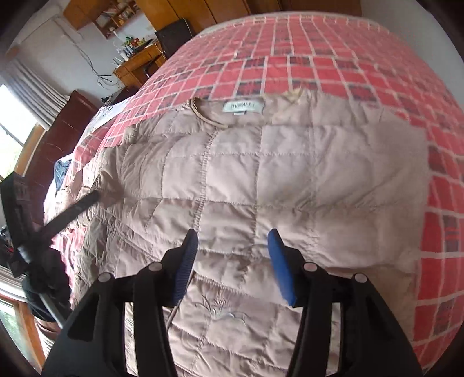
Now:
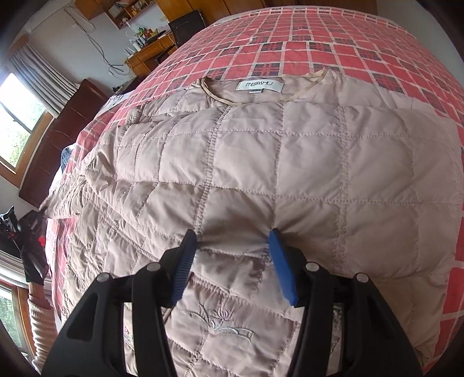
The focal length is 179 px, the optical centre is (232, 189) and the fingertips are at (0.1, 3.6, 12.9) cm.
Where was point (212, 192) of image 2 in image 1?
[206, 205]
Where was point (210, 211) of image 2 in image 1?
[205, 220]
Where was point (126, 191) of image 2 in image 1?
[134, 206]
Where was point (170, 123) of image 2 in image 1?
[167, 145]
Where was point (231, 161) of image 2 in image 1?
[220, 179]
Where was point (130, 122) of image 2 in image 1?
[128, 141]
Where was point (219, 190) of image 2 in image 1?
[212, 203]
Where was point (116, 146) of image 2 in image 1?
[119, 166]
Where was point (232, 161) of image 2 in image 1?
[221, 180]
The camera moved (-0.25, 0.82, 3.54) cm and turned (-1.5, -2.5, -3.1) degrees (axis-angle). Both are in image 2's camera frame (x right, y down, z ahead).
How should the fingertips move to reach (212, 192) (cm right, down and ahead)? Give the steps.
Same point in image 1: (206, 205)
Lens distortion: small
With the camera's turn undone = (206, 205) rotated by (1.5, 2.5, 3.1) degrees = (213, 199)
Parallax in y = 199 − 192 = 7 px, too small to triangulate
Depth ≈ 14.3 cm
Right of the camera = (x − centre x) × depth / focal length = (212 − 232) × 14.3 / 179 = -1.6 cm
Down from the camera = (y − centre y) × depth / focal length = (192 − 189) × 14.3 / 179 = 0.2 cm
Offset = (right, down, depth) − fingertips = (-1.6, 0.2, 14.3) − (0.1, 3.6, 12.9) = (-1.7, -3.4, 1.4) cm
Between the fingers? no
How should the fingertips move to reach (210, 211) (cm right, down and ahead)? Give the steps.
Same point in image 1: (205, 220)
Lens distortion: small
With the camera's turn undone = (205, 220) rotated by (1.5, 2.5, 3.1) degrees = (212, 214)
Parallax in y = 214 − 211 = 3 px, too small to triangulate
Depth ≈ 13.9 cm
Right of the camera = (x − centre x) × depth / focal length = (210 − 232) × 13.9 / 179 = -1.7 cm
Down from the camera = (y − centre y) × depth / focal length = (211 − 189) × 13.9 / 179 = 1.7 cm
Offset = (right, down, depth) − fingertips = (-1.7, 1.7, 13.9) − (0.1, 3.6, 12.9) = (-1.8, -1.9, 1.0) cm
Between the fingers? maybe
